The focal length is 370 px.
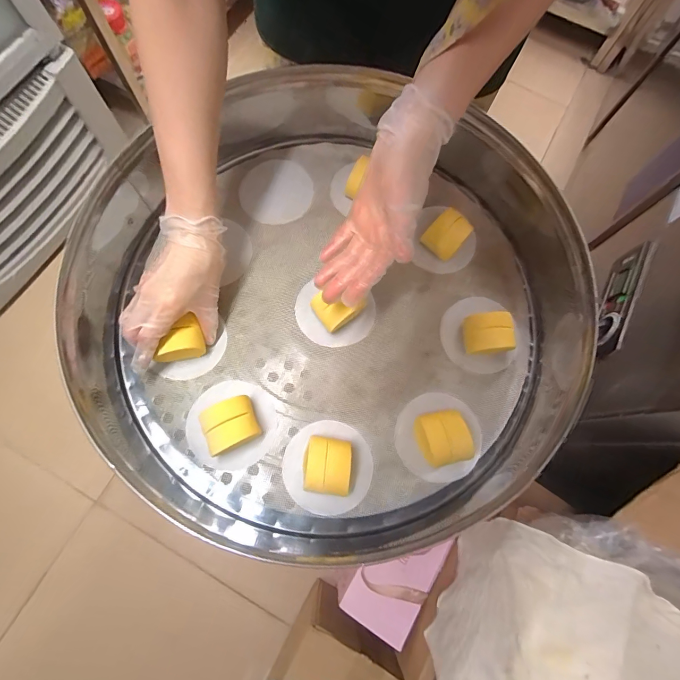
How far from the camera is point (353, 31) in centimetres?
52.4

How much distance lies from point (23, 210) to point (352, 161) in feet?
2.992

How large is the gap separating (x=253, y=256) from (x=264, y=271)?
2.6cm

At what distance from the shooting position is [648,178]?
0.544 metres

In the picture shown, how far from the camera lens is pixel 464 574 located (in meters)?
0.496

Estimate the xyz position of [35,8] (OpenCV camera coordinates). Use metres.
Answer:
(-0.632, -0.690, 0.774)

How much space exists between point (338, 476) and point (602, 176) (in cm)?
97.4

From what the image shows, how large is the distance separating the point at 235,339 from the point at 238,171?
0.237 metres

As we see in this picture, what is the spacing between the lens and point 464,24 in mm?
292

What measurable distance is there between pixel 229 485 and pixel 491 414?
0.986 ft

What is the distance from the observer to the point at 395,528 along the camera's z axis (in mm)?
384

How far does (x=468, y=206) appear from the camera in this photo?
1.694ft

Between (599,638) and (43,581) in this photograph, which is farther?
(43,581)

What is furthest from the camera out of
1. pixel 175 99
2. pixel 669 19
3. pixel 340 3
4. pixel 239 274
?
pixel 669 19

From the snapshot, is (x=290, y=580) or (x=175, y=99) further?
(x=290, y=580)

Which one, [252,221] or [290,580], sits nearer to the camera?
[252,221]

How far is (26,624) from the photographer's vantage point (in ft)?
2.674

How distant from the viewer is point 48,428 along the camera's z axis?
97.2 centimetres

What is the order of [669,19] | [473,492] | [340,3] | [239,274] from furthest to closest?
1. [669,19]
2. [340,3]
3. [239,274]
4. [473,492]

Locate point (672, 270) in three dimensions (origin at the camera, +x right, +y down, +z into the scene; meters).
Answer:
(0.366, -0.076, 0.410)

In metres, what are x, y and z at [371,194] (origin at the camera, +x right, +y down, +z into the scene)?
(0.029, -0.135, 0.343)

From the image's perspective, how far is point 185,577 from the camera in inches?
33.64

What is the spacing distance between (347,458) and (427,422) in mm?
92
